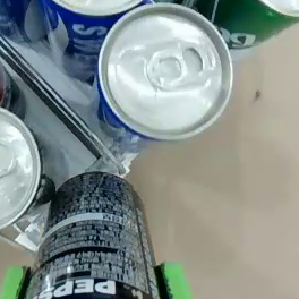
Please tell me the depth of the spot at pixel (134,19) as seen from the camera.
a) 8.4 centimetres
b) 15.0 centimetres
b
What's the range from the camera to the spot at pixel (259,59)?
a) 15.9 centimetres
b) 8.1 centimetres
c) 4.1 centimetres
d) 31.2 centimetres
d
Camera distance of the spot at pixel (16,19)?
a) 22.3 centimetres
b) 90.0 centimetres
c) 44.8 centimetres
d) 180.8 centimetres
a
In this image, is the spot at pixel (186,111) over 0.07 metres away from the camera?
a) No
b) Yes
b
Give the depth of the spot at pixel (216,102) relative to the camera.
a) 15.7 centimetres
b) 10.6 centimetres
a
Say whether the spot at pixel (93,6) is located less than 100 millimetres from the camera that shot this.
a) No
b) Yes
a
